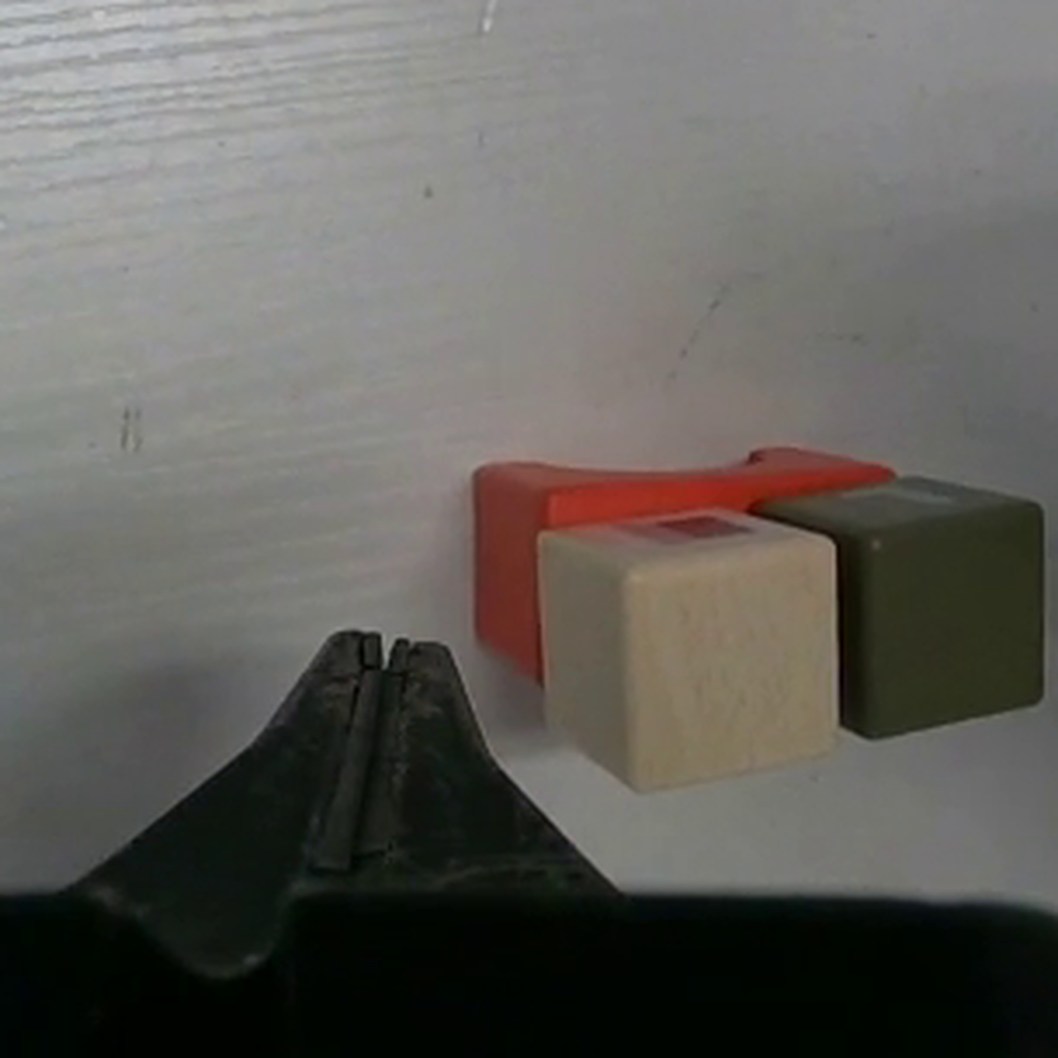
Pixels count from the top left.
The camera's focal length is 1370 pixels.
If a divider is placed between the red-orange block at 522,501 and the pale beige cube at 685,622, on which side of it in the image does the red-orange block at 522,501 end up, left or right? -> Left
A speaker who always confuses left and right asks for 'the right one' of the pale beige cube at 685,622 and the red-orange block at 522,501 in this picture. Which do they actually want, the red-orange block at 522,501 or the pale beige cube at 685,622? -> The red-orange block
